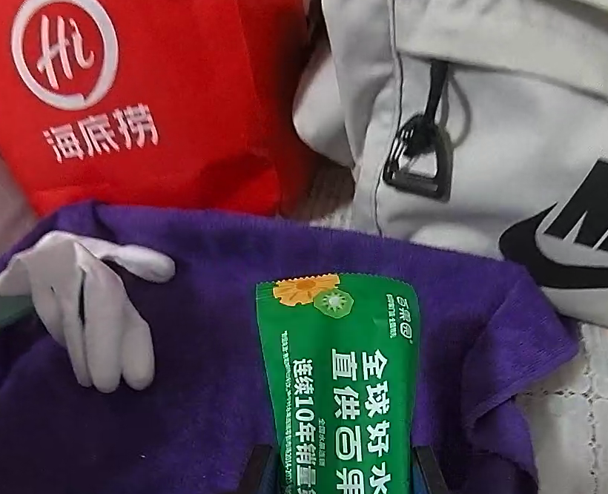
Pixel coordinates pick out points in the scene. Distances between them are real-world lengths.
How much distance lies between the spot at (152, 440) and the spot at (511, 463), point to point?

The distance is about 16.3 centimetres.

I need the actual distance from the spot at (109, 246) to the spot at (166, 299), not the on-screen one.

About 5.6 centimetres apart.

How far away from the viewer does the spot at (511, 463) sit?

The camera is 13.6 centimetres from the spot at (511, 463).

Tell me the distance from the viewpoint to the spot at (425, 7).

The depth is 17.6 centimetres.

